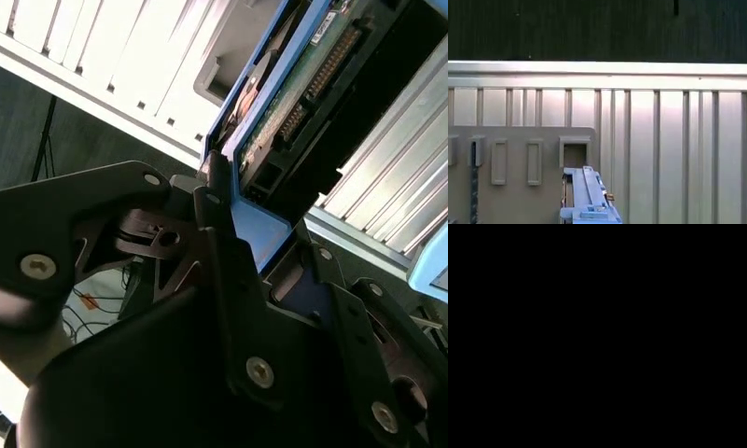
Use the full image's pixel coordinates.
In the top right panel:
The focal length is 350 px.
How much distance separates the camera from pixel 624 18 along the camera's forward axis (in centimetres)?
130.7

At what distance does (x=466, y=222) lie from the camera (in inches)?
17.82

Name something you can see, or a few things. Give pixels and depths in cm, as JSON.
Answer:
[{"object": "table", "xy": [728, 172], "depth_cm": 49.2}, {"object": "plate", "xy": [509, 217], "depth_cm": 45.7}]

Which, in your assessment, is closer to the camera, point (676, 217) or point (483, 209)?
point (483, 209)

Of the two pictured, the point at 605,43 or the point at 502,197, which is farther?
the point at 605,43

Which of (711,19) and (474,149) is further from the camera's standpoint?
(711,19)

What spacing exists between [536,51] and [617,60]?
0.30 metres

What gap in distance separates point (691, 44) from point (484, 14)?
0.77 metres

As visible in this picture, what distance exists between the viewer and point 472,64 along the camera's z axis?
46.2 centimetres

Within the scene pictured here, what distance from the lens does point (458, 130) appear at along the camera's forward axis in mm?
454

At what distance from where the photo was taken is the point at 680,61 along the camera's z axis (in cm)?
132.7

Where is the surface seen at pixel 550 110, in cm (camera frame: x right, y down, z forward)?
(-6.3, -0.2, 47.2)

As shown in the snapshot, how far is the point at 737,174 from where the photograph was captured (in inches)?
19.40

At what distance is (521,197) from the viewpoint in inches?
18.01

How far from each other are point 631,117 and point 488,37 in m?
0.94

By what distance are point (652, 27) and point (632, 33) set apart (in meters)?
0.08

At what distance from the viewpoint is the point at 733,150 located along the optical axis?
19.39 inches

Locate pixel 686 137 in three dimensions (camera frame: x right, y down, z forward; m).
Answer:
(0.120, 0.034, 0.488)
